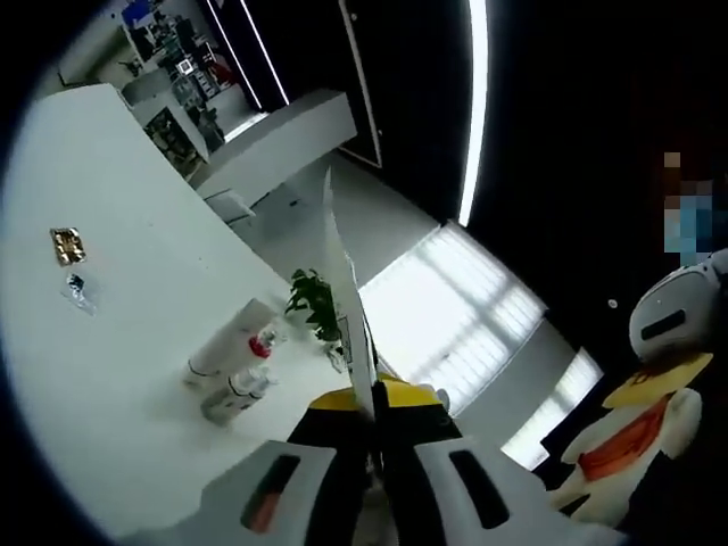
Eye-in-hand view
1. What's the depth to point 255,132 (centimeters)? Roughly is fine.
241 centimeters
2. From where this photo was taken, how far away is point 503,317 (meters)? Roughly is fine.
2.40 meters
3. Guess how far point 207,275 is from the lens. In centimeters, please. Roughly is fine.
57 centimeters
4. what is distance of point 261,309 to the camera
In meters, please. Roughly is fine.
0.29 meters
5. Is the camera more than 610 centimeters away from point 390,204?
no
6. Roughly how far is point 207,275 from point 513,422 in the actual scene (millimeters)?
2808 millimeters
